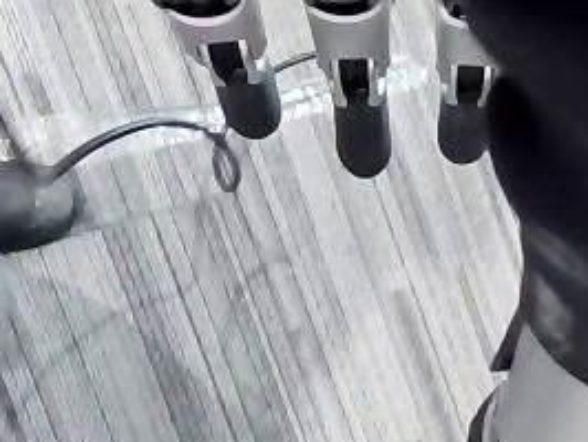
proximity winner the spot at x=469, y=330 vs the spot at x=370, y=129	The spot at x=370, y=129.
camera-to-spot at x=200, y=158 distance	64.7 centimetres.
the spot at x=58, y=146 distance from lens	62.0 centimetres.
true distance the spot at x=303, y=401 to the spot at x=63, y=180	28.1 centimetres.
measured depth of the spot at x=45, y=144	61.7 centimetres.
